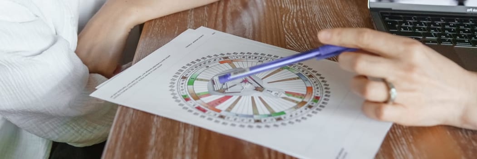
Input: The purple pen at (286,62) — depth (cm)? A rough figure will do. Just the number.
Output: 54
